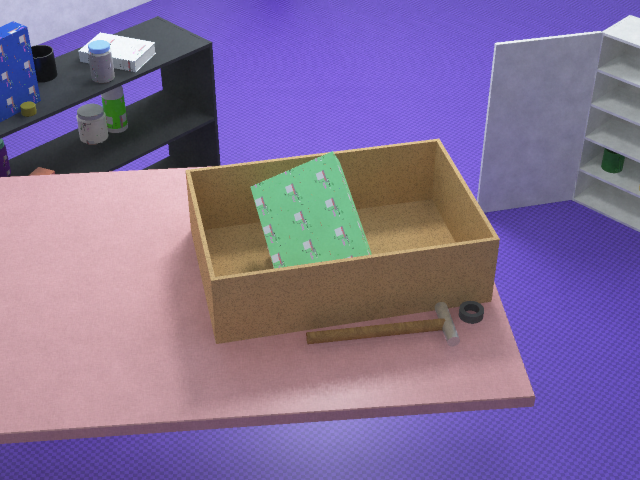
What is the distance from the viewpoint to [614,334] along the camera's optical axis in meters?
3.310

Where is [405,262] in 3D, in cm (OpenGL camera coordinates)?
(17.5, -4.6, -213.6)

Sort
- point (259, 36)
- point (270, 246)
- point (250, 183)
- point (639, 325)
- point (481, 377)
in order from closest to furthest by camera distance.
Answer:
point (481, 377)
point (270, 246)
point (250, 183)
point (639, 325)
point (259, 36)

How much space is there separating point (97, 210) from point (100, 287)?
293 millimetres

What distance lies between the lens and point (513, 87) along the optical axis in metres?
3.521

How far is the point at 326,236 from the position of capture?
2202mm

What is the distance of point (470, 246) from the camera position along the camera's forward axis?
7.056ft

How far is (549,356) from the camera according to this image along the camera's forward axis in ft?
10.599

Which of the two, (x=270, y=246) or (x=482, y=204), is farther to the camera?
(x=482, y=204)

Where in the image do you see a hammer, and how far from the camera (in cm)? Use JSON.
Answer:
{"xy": [392, 329], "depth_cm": 215.8}

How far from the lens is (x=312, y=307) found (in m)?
2.153

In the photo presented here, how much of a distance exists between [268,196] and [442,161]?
43.3cm

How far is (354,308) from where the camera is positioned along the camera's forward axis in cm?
218.1

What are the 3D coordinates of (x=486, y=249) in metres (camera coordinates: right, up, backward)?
(0.345, -0.020, -2.166)

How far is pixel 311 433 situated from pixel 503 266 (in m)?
0.999

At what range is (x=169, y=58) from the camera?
3.093 metres

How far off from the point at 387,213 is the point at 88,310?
2.441 ft

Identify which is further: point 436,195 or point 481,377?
point 436,195
